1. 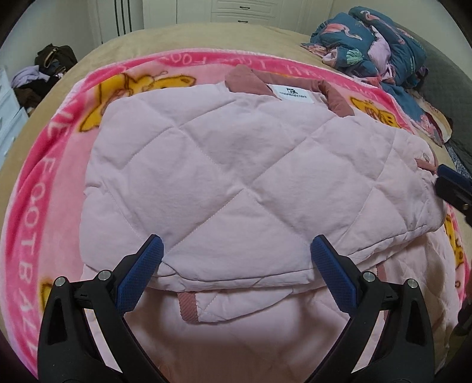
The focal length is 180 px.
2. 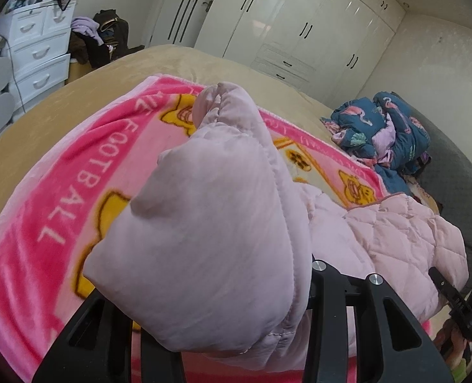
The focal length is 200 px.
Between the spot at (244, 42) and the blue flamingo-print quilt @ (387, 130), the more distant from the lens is the spot at (244, 42).
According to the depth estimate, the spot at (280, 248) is 6.4 centimeters from the camera.
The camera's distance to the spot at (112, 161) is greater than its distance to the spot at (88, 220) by 8.2 centimeters.
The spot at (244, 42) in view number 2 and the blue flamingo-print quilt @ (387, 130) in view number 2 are 198.8 centimeters apart.
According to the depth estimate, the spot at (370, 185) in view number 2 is 70.7 centimeters from the camera.
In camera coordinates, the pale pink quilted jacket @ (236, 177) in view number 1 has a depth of 11.9 centimeters.
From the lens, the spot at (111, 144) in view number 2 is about 31.8 centimeters away.
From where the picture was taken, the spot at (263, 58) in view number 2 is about 207.2 centimeters away.
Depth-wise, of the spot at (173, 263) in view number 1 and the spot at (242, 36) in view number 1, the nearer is the spot at (173, 263) in view number 1.
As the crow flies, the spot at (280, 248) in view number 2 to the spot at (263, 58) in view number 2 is 265.1 centimeters.
